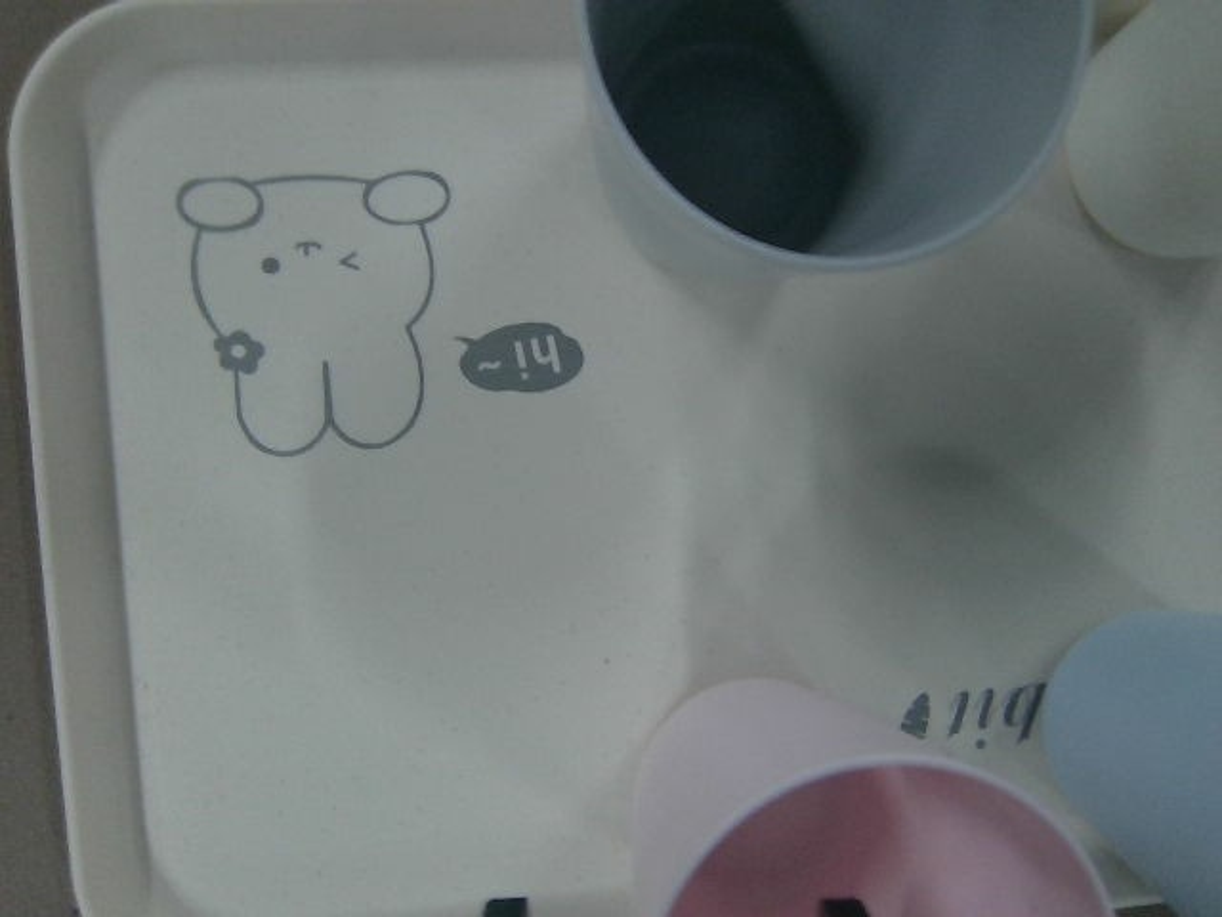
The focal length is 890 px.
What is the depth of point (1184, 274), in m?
0.221
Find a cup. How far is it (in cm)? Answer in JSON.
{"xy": [799, 763], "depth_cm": 15.0}
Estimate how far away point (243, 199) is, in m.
0.199
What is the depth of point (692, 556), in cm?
21.3
